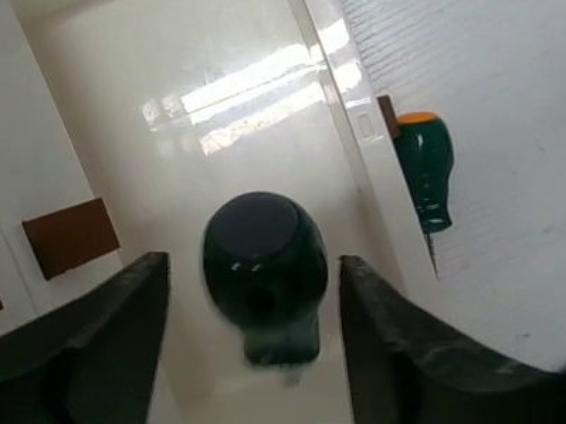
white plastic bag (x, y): Not found.
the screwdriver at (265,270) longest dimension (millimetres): 52
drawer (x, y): (212,43)
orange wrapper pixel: Not in view.
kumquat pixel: Can't see any kumquat.
